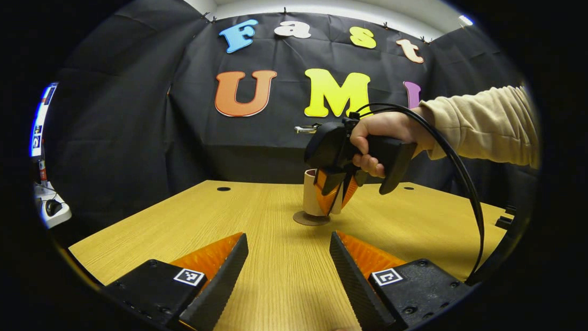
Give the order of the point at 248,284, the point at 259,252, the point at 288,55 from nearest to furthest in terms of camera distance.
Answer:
the point at 248,284 < the point at 259,252 < the point at 288,55

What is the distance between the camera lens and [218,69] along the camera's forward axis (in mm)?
678

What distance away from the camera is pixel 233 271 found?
0.321ft

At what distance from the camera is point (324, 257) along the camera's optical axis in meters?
0.231

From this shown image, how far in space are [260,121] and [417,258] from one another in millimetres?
745

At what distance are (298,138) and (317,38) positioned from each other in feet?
2.341

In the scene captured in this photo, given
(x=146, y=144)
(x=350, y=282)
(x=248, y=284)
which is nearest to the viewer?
(x=350, y=282)

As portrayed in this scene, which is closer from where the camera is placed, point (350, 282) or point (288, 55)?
point (350, 282)

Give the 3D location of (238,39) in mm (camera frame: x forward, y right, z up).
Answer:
(679, -314, 811)

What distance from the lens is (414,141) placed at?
193 millimetres

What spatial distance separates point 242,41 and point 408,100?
0.993 meters

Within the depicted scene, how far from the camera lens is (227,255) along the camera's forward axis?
0.104 metres

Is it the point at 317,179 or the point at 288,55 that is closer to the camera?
the point at 317,179

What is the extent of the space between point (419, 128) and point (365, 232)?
252 millimetres

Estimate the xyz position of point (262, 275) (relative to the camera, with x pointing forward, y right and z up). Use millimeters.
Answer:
(180, -41, -166)

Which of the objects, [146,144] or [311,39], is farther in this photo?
[311,39]

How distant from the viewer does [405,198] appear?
53.2 centimetres

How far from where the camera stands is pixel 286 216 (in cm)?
39.5

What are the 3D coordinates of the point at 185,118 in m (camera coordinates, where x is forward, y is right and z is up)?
(0.645, -0.496, 0.243)

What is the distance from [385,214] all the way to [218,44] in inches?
46.24

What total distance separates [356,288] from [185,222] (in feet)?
1.172

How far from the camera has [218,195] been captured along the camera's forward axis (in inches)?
19.91

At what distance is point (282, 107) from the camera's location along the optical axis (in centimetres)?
71.9
